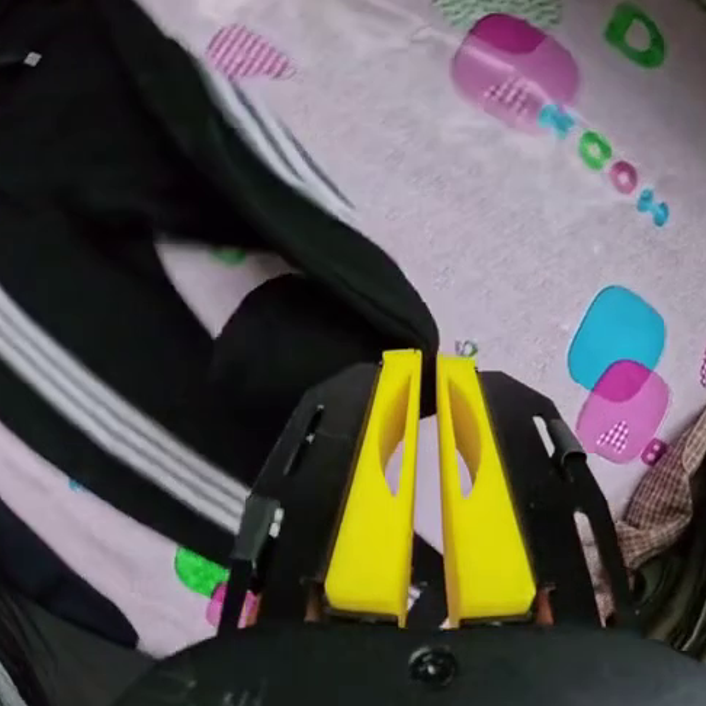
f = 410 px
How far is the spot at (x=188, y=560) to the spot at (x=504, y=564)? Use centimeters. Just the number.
50.3
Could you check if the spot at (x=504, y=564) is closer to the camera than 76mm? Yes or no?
yes
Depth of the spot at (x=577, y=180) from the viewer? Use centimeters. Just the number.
33.3
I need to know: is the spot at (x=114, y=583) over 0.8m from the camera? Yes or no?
no
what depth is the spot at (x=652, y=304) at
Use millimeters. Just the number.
358
